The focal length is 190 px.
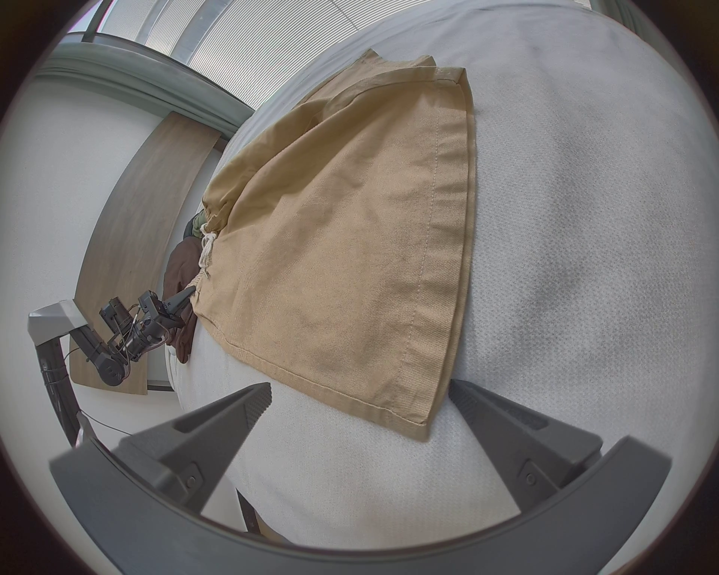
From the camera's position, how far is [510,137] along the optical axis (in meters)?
0.08

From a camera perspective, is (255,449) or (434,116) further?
(255,449)

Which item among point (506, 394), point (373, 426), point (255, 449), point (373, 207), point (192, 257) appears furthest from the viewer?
point (192, 257)

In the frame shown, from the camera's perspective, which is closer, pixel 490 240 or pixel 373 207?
pixel 490 240

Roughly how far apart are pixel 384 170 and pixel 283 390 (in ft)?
0.61

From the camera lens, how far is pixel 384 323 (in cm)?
10.4

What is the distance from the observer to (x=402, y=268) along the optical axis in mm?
105

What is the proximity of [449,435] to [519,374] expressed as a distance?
0.136 feet

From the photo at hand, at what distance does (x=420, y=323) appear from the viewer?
93 mm

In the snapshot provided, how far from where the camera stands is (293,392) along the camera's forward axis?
0.436 ft

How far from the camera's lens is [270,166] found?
17.9 centimetres

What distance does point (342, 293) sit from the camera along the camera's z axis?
0.12 metres

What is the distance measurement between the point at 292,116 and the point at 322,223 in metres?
0.12

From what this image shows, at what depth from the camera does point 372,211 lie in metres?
0.12

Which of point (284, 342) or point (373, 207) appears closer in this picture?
point (373, 207)

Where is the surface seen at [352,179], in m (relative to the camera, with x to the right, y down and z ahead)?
(-0.005, -0.086, 0.142)

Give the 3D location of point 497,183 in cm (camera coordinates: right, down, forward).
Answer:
(7.2, -5.4, 8.0)

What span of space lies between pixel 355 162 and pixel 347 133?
0.03 m

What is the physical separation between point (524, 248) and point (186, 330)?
545 millimetres

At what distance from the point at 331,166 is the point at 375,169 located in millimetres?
41

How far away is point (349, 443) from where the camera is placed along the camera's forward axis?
0.10 metres

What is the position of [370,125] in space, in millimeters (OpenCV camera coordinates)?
(9, -127, 125)

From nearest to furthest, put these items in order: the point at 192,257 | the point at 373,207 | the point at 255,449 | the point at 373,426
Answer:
the point at 373,426 < the point at 373,207 < the point at 255,449 < the point at 192,257
